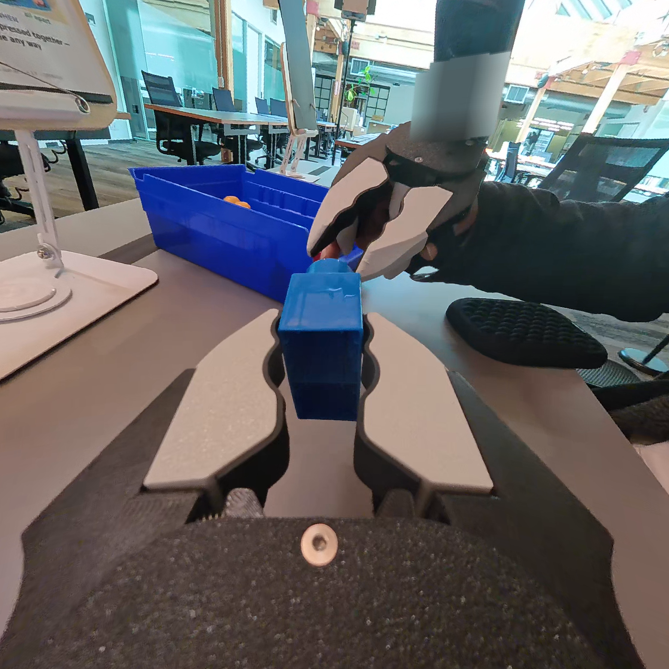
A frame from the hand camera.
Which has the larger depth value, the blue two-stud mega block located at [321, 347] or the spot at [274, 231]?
spot at [274, 231]

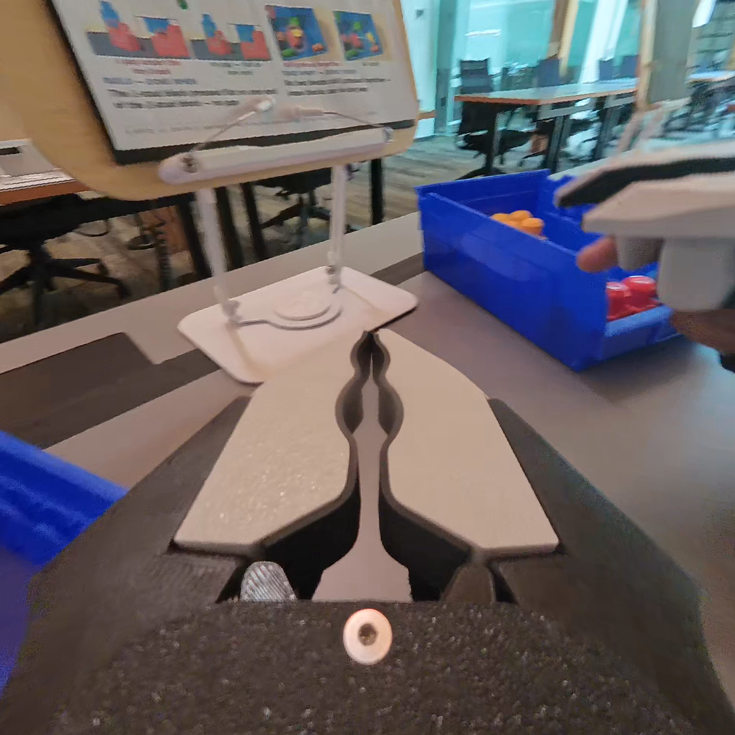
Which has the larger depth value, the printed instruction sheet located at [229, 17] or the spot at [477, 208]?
spot at [477, 208]

